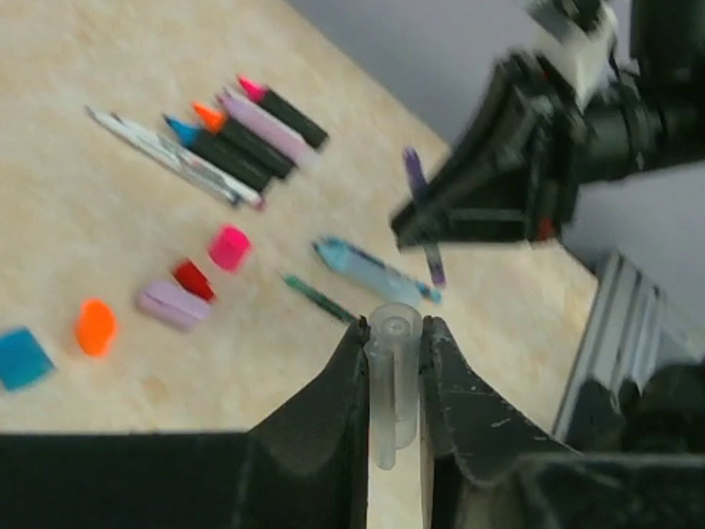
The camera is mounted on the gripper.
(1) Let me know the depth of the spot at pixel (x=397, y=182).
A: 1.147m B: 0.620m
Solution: B
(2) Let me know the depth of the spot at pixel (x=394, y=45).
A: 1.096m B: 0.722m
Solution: B
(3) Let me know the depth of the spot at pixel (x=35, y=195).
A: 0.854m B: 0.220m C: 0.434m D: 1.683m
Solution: C
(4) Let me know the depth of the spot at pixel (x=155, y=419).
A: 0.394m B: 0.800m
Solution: A
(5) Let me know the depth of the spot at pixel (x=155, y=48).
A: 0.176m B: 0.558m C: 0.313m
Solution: B
